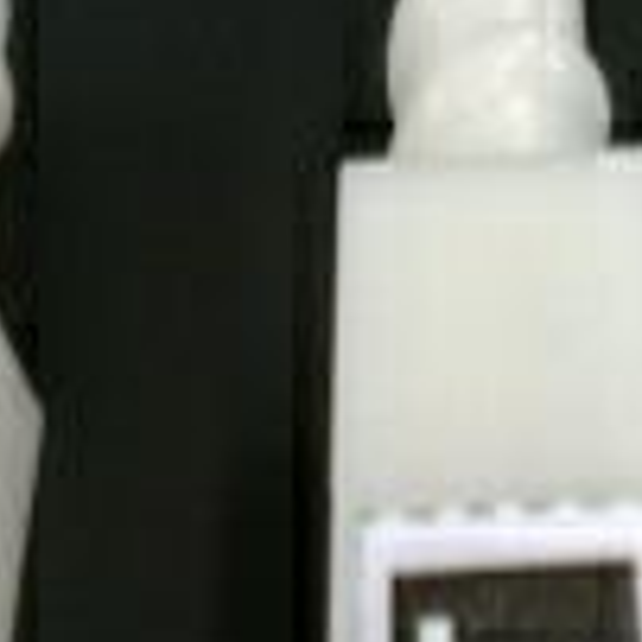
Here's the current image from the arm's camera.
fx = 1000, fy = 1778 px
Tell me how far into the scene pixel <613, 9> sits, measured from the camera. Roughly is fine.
About 13 centimeters

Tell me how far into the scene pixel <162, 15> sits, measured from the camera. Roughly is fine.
About 14 centimeters

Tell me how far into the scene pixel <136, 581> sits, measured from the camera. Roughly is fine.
About 11 centimeters

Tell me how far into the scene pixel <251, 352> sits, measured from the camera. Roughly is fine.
About 12 centimeters

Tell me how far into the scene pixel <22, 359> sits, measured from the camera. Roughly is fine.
About 12 centimeters

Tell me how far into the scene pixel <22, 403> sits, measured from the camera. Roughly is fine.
About 11 centimeters

